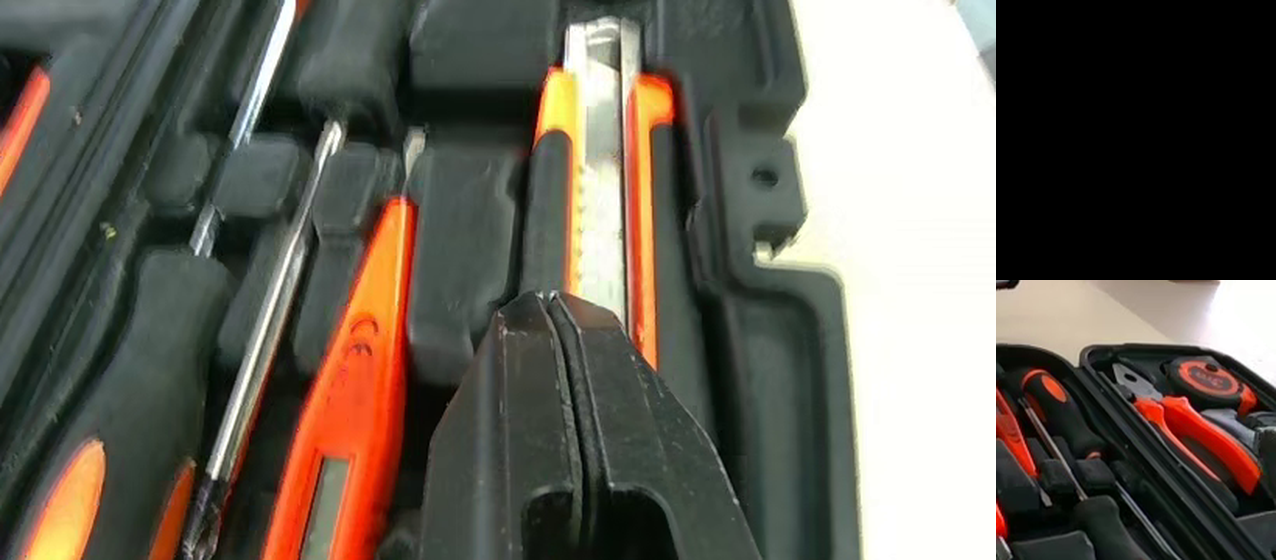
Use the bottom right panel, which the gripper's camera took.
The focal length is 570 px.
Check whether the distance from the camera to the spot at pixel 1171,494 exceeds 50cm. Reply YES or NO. NO
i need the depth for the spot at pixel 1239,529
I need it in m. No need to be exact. 0.28m
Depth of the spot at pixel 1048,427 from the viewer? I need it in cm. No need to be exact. 32cm
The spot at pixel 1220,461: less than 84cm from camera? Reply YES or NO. YES
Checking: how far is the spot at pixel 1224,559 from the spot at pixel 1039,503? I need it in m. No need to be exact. 0.09m
